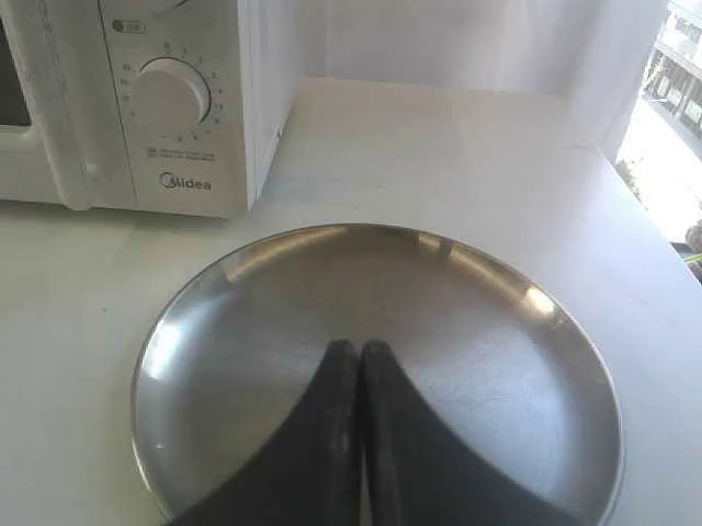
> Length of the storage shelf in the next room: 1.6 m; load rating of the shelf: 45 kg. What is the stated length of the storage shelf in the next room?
The stated length of the storage shelf is 1.6 m.
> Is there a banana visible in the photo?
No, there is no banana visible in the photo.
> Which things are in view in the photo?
The view includes a round metallic dish, part of a white appliance with a dial, a pale work surface, and the dark fingers of a gripper.
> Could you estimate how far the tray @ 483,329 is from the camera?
354mm from the camera.
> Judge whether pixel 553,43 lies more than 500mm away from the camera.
yep
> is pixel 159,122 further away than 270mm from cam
yep
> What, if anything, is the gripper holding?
The gripper does not appear to be holding anything.
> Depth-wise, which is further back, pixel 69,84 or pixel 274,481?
Pixel 69,84 is further.
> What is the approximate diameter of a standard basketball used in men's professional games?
A standard men's professional basketball is approximately 24 centimetres in diameter.
